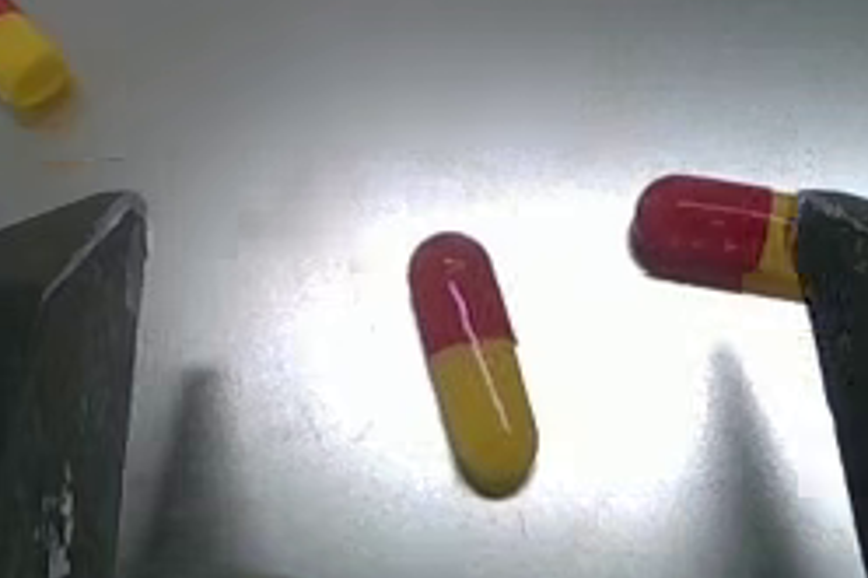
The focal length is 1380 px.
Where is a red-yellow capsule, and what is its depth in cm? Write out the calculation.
Pixel: (463, 324)
Endpoints: (439, 235), (509, 492)
Size in pixels = sqrt((509 - 439)^2 + (492 - 235)^2) = 266 px
Physical size: about 2.3 cm
Depth = focal length * physical size / size in pixels = 1380 * 2.3 / 266 = 11.9 cm
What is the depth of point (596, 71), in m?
0.132
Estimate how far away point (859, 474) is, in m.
0.101
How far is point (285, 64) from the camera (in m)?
0.135
